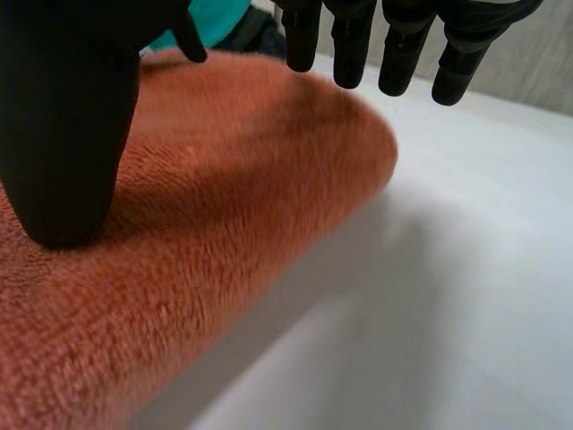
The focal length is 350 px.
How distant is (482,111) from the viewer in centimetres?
45.7

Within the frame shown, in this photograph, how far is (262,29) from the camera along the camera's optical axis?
1.579 ft

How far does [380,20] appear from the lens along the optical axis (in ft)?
2.18

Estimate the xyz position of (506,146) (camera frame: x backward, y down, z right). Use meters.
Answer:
(-0.334, -0.063, 0.213)

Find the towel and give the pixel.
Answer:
[206,206]

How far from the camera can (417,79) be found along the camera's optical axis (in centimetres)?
62.4

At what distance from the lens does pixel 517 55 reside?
53.2 cm

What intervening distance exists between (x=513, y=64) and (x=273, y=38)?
372mm

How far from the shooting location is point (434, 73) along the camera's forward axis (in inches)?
24.51

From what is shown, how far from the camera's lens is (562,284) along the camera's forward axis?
0.17m

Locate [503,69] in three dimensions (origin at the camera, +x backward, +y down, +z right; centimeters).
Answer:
(-55.0, -22.5, 34.7)

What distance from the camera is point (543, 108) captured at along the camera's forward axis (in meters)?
0.53
